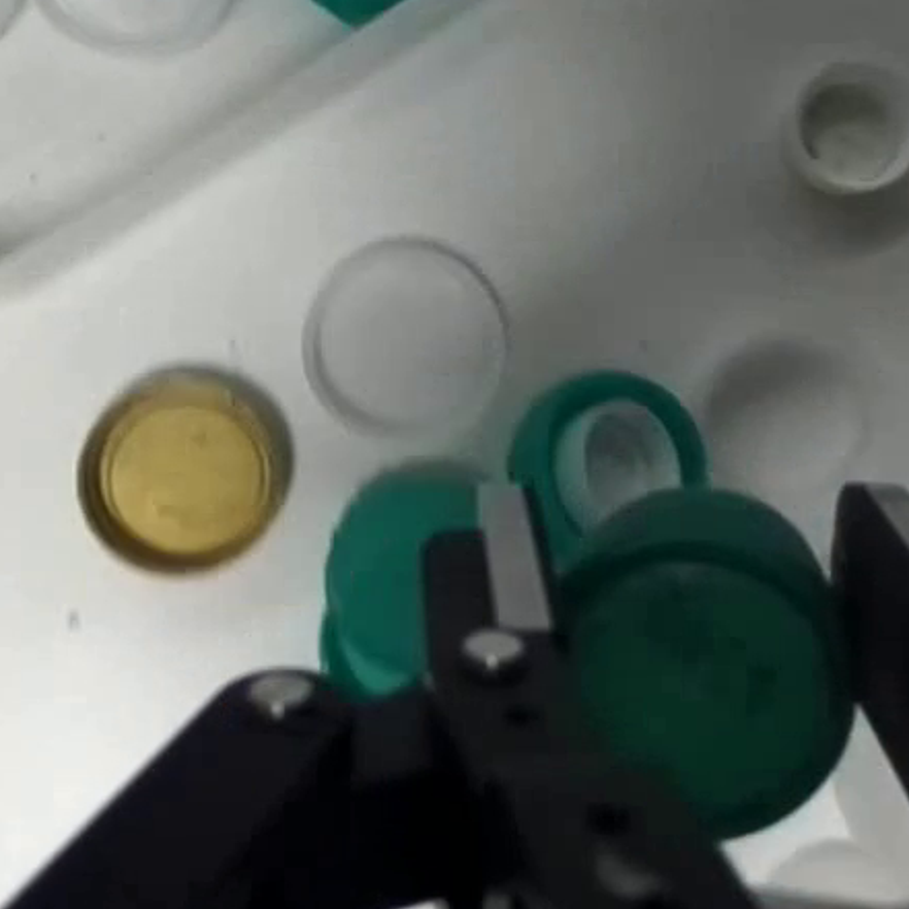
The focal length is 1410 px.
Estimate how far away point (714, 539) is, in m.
0.159
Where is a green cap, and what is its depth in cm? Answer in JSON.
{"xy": [708, 668], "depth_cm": 15.6}
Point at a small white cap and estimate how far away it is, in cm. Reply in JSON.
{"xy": [854, 126], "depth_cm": 30.0}
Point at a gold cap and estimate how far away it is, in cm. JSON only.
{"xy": [184, 475], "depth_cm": 28.3}
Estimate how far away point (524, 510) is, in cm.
16.1
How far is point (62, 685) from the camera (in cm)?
28.5
